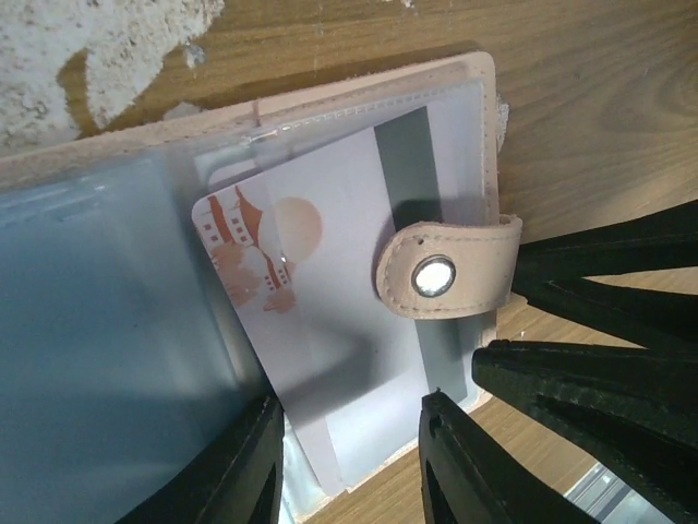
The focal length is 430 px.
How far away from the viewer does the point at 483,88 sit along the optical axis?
0.320 feet

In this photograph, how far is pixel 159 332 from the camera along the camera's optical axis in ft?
0.249

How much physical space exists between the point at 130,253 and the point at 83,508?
51 millimetres

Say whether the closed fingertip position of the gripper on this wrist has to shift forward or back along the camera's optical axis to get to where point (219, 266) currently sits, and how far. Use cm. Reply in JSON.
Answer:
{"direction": "back", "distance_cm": 2.0}

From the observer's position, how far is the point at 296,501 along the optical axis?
108 millimetres

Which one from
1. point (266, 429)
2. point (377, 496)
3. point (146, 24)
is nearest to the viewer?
point (146, 24)

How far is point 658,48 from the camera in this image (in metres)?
0.138

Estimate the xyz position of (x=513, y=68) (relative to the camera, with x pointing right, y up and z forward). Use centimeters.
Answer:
(4.1, 4.9, 10.5)

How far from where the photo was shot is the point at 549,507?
0.052 m

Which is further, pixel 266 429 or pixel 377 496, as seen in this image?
pixel 377 496

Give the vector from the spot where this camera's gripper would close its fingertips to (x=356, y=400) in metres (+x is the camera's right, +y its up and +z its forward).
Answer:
(0.001, 0.002, 0.008)

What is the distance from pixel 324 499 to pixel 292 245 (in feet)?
0.251

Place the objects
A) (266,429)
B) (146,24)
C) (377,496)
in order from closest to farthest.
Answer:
(146,24) → (266,429) → (377,496)

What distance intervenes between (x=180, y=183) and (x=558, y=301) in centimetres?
10.8

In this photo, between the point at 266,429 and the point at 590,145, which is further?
the point at 590,145

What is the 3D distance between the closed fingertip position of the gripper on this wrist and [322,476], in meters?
0.023

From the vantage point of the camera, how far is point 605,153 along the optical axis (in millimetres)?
141

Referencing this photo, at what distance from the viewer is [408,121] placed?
87mm

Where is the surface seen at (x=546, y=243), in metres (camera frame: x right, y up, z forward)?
(0.053, 0.006, 0.114)

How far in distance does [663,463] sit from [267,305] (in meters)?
0.099

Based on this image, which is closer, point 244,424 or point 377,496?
point 244,424

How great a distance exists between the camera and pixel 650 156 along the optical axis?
0.524 feet

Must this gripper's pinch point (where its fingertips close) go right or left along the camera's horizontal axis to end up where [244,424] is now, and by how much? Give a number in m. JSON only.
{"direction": "left", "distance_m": 0.020}

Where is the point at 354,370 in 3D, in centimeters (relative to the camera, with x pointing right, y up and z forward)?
(0.2, -2.4, 10.0)

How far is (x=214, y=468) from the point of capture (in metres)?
0.063

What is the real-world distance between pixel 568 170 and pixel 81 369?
13.8 centimetres

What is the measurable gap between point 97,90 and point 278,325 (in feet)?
0.162
